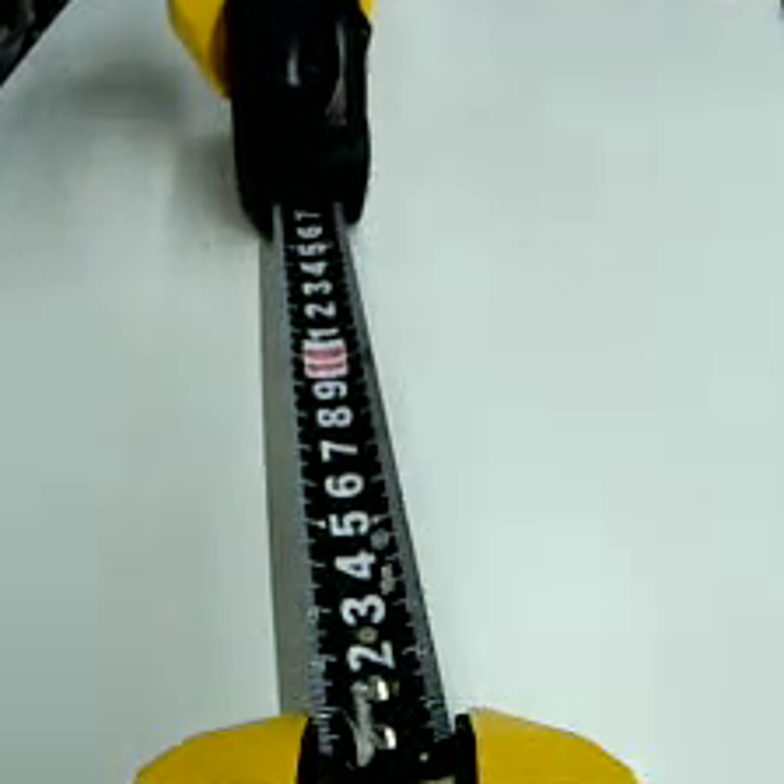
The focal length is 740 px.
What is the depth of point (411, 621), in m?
0.13
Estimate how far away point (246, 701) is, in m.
0.13
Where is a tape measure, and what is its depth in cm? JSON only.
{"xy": [344, 568], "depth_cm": 14.6}
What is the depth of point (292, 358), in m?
0.19
